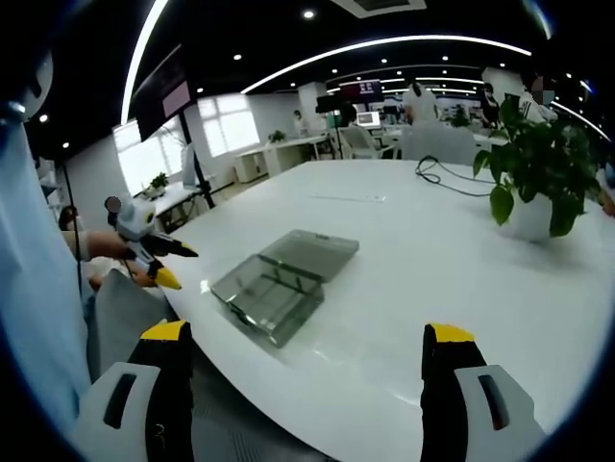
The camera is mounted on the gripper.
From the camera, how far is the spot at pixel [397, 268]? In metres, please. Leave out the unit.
0.33
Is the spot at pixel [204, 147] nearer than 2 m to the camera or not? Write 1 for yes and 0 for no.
0
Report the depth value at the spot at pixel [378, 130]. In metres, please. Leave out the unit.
2.60
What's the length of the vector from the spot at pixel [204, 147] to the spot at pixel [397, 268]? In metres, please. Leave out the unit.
5.17
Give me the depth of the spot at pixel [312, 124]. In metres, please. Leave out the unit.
4.75
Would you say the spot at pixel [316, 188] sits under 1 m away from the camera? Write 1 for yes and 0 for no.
1
